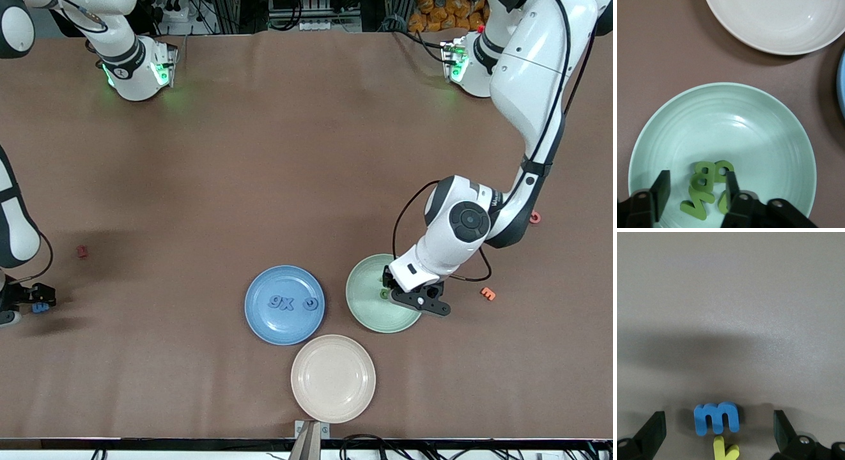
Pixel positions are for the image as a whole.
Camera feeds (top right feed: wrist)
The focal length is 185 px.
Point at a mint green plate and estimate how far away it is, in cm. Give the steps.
Pixel: (755, 123)
Edges: (631, 155), (813, 155)
Size in pixels = 813 - 631 = 182 px
Real size: about 19.3 cm
Distance from the camera = focal length * real size / size in pixels = 185 * 19.3 / 182 = 19.6 cm
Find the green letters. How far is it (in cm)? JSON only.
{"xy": [706, 186], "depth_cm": 20.2}
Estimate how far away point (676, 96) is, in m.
0.189
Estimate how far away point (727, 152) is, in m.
0.215
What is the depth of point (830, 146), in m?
0.232
